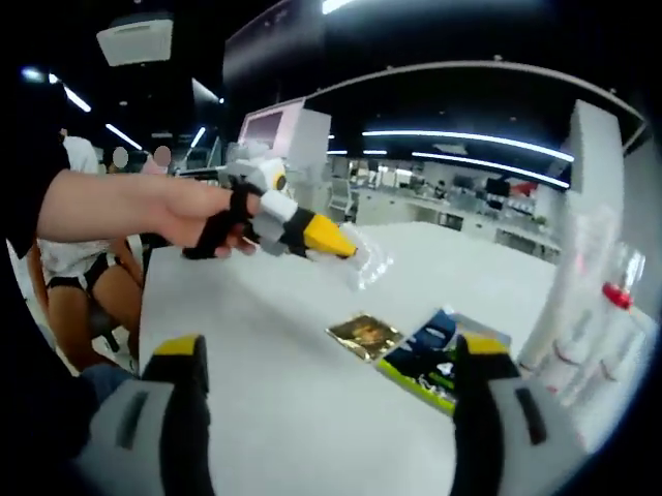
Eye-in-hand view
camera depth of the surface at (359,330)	23 centimeters.
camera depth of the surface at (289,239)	20 centimeters.
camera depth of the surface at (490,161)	362 centimeters.
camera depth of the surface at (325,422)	12 centimeters.
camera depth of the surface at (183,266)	32 centimeters.
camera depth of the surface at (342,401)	14 centimeters.
